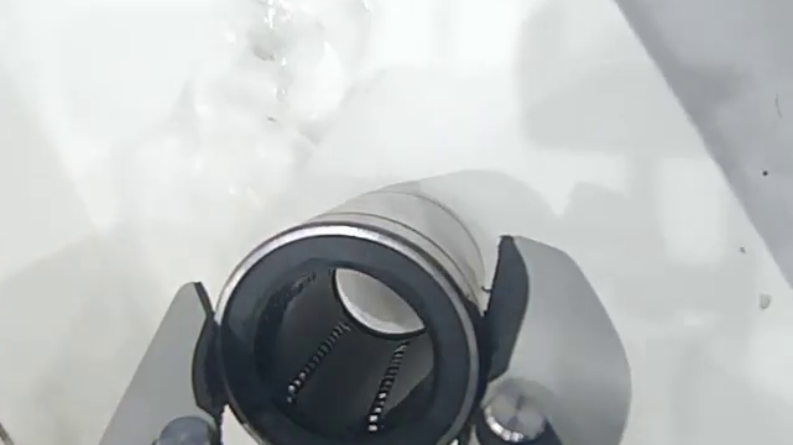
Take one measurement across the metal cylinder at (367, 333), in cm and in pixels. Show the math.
Physical size ~ 4.8 cm
Edges: (219, 333), (476, 333)
Size in pixels = 476 - 219 = 257 px
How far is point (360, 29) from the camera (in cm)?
16.0
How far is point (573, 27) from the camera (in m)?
0.142
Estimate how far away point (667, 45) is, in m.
0.636
